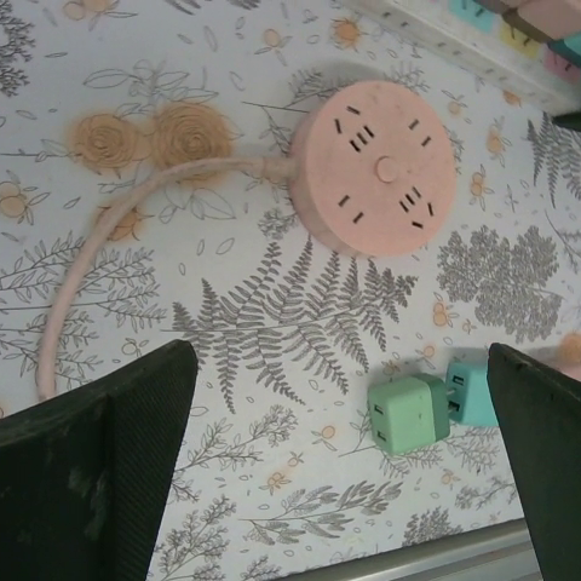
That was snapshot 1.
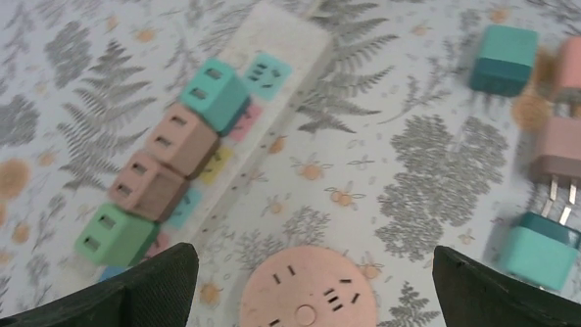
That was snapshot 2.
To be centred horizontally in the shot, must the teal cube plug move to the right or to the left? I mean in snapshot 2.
left
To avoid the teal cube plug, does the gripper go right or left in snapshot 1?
left
